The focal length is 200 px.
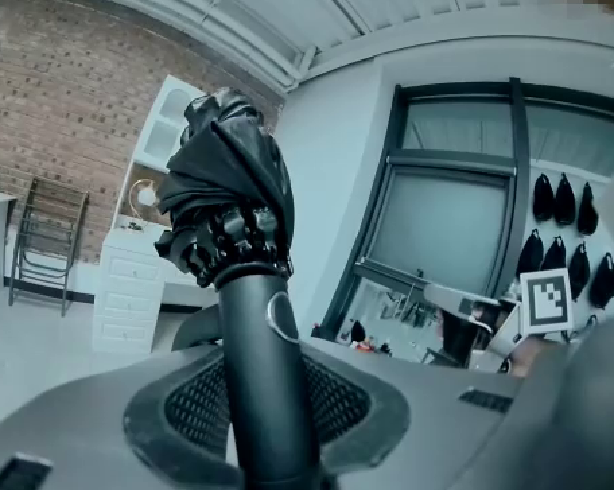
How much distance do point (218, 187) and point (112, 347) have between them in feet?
5.024

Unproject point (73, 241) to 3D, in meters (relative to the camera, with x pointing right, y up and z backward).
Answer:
(-1.679, 0.005, -0.882)

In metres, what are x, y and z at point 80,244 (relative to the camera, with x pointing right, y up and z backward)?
(-1.728, -0.016, -0.970)

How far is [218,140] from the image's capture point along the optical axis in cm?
8.9

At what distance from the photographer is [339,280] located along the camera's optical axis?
1.463m

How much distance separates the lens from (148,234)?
3.942 feet

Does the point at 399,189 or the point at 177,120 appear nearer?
the point at 177,120

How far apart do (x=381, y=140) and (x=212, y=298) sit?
2076 mm

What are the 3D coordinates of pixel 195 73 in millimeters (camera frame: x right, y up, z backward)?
(-889, 1520, -1255)

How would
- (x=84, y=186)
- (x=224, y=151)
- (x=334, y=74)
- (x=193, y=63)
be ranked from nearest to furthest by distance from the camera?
(x=224, y=151)
(x=84, y=186)
(x=193, y=63)
(x=334, y=74)

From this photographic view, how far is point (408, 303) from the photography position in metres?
1.576

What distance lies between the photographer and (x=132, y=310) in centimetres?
90.0

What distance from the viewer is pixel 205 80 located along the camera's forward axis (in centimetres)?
133.3

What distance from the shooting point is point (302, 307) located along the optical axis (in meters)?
1.319

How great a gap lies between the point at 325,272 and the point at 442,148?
1.247 metres

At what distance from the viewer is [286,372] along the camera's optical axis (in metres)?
0.083

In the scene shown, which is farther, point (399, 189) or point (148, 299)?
point (399, 189)

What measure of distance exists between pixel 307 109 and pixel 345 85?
417 millimetres

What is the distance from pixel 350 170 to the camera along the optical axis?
4.265ft

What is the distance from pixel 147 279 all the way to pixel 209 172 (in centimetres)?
122.2

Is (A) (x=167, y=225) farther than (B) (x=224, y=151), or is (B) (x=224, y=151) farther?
(A) (x=167, y=225)

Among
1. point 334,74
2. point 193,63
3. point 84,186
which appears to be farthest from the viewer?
point 334,74

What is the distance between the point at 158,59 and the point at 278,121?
132.8cm
